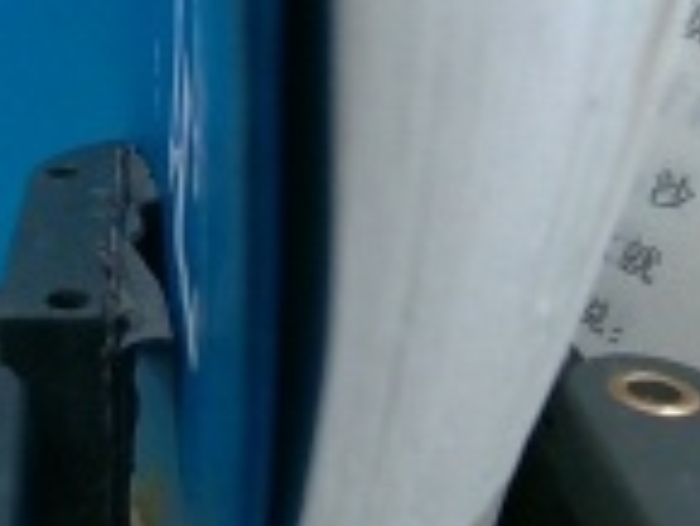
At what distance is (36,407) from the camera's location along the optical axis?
0.254 ft

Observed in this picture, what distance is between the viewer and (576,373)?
0.08 meters

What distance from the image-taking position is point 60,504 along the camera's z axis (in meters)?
0.08

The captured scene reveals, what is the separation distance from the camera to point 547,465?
8.1cm

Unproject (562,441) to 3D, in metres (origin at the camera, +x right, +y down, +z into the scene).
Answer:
(0.015, 0.013, 0.079)

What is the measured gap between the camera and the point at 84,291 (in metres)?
0.08

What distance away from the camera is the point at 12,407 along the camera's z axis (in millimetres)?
71

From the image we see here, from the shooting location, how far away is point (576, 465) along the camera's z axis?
0.08 m

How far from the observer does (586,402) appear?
8.0 centimetres

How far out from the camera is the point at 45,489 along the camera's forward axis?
79 mm
